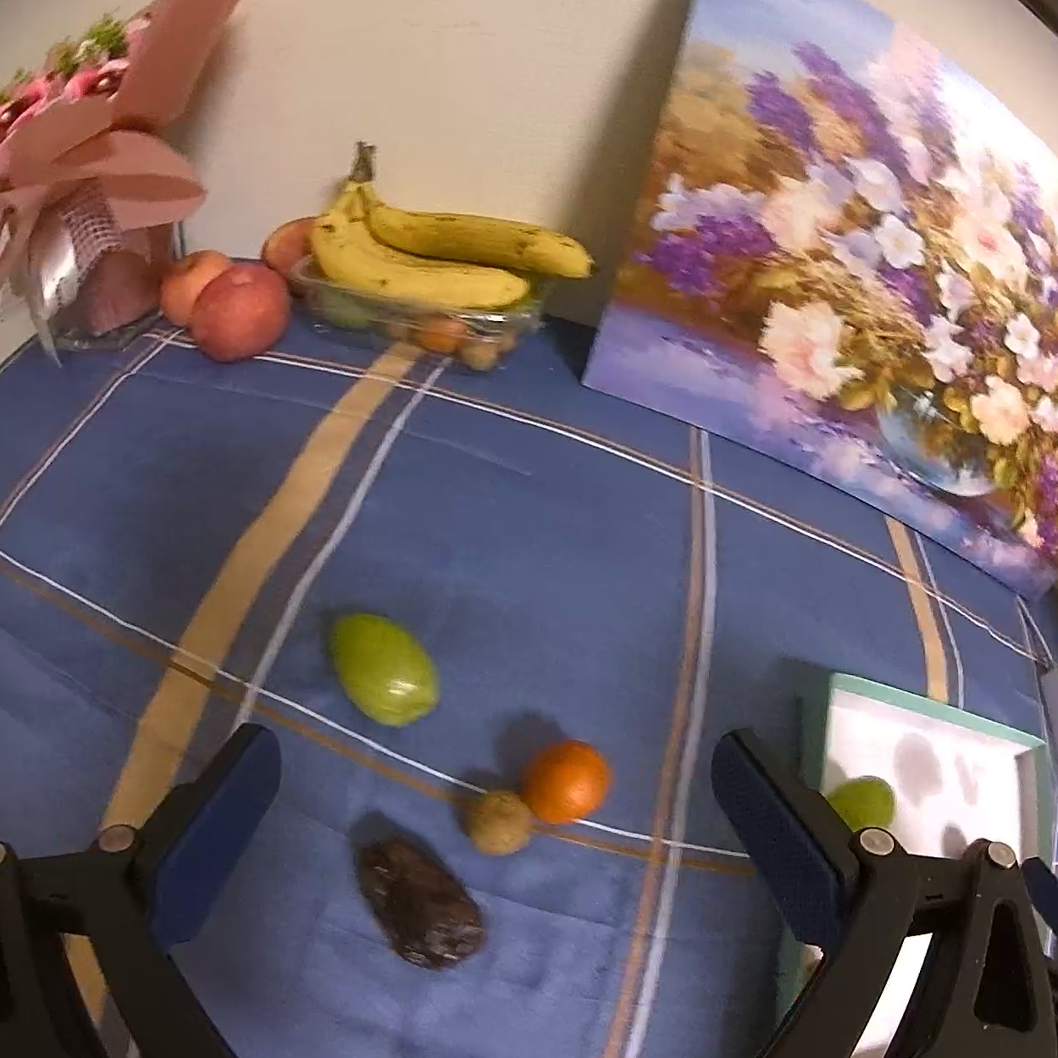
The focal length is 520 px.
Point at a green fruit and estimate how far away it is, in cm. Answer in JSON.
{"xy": [386, 673], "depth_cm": 19.6}
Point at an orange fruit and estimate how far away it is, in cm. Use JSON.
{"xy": [565, 787], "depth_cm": 18.2}
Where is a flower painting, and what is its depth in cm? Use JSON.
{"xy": [866, 279], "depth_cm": 24.7}
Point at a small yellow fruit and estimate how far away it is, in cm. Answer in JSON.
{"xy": [499, 822], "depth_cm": 18.0}
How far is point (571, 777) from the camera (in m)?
0.184
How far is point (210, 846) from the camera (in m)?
0.070
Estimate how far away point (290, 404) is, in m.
0.311
